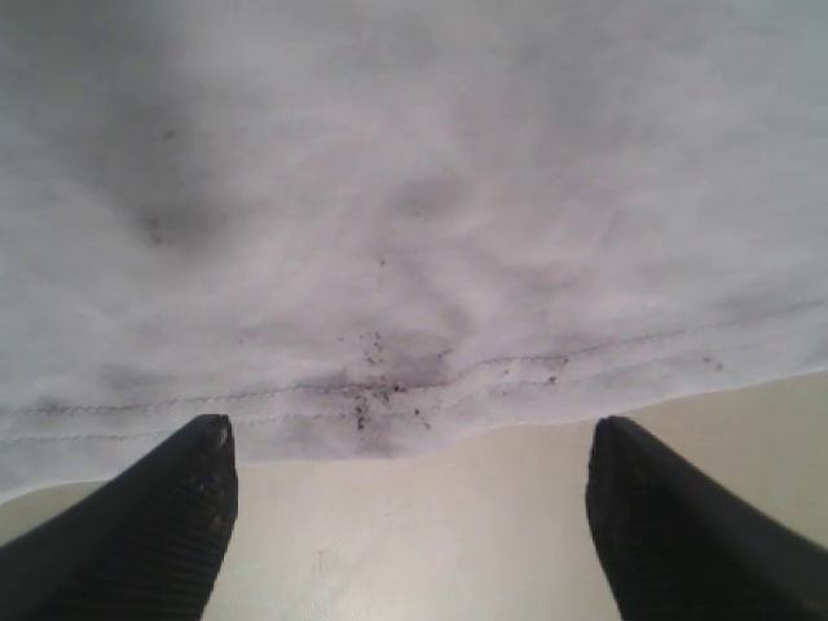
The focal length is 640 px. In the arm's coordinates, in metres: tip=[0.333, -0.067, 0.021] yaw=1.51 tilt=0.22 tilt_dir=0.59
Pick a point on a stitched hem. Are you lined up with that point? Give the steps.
Stitched hem: pixel (388, 403)
Where the gripper would land: (390, 311)
Error right in the picture ≈ 0.000 m
Error up in the picture ≈ -0.029 m
Picture right, in the arm's axes = (cos(yaw), sin(yaw)) = (cos(1.51), sin(1.51)) = (0.061, 0.998)
Picture up, in the arm's axes = (-sin(yaw), cos(yaw)) = (-0.998, 0.061)
Move = error right * picture right + error up * picture up = 0.000 * (0.061, 0.998) + (-0.029) * (-0.998, 0.061) = (0.029, -0.002) m
Target = tip + move = (0.333, -0.067) + (0.029, -0.002) = (0.362, -0.069) m
Length of the move = sqrt(0.029^2 + (-0.002)^2) = 0.029 m
Lined up (within 0.02 m)? 0.029 >= 0.02, so no
